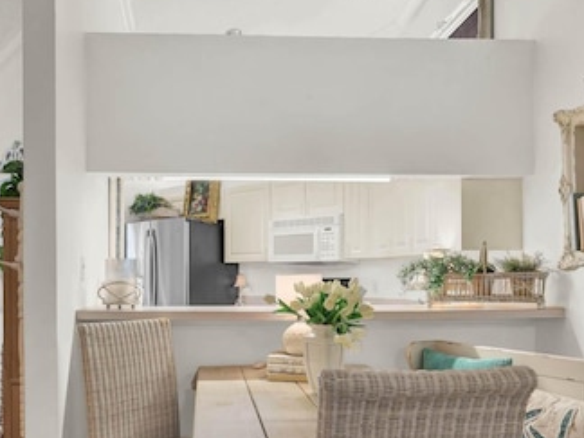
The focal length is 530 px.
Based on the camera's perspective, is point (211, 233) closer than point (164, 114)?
No

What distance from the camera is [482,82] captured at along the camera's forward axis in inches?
115

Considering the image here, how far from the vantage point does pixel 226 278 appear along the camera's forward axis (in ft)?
16.5

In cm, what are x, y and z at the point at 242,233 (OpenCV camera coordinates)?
(-49, 15, 498)

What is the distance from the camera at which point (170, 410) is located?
221cm

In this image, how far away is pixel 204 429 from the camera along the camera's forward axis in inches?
59.5

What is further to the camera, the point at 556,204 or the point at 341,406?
the point at 556,204

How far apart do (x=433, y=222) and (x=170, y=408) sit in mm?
2033

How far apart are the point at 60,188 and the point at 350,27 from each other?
3043 millimetres

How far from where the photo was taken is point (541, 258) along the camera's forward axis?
276 cm

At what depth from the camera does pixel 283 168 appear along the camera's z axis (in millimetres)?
2742

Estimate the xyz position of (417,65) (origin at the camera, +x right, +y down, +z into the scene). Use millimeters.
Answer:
(619, -769, 2879)

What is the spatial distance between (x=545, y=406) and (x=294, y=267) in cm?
305

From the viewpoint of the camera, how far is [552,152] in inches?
109

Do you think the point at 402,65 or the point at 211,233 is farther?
the point at 211,233

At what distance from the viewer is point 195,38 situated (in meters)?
2.71

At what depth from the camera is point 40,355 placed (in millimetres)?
1892

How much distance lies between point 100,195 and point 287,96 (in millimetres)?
1323

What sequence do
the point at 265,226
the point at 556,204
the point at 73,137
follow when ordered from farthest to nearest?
the point at 265,226
the point at 556,204
the point at 73,137

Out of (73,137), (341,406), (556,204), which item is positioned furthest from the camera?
(556,204)

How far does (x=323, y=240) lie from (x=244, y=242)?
892mm

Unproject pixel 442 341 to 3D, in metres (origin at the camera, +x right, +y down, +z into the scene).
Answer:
(0.72, 0.61, 2.63)

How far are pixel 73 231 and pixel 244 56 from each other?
4.04 feet
